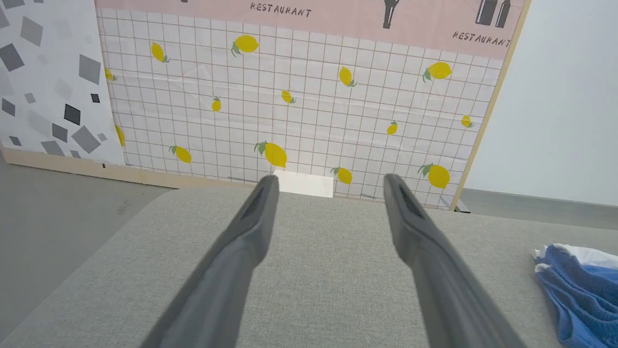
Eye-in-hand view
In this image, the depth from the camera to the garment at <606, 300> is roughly 0.251 meters.
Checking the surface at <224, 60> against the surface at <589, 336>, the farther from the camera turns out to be the surface at <224, 60>.
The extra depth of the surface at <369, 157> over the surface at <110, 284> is 0.631 meters.
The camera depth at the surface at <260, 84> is 0.834 meters.
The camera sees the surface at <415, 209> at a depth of 0.085 meters.
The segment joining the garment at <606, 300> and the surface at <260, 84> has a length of 0.852 meters.
